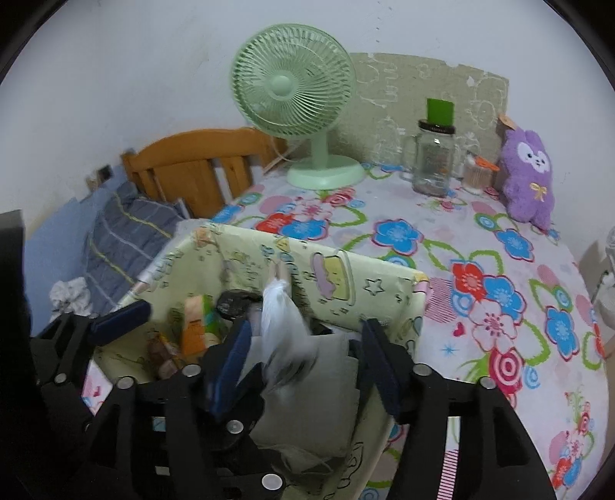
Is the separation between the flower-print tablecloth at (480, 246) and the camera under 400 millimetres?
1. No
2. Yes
2. Yes

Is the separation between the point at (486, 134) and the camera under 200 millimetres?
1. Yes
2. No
2. No

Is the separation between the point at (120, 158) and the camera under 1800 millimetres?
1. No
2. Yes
2. Yes

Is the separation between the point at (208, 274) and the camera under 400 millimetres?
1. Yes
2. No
1. Yes

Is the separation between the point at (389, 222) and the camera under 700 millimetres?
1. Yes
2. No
1. Yes

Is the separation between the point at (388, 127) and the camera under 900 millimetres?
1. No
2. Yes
2. Yes

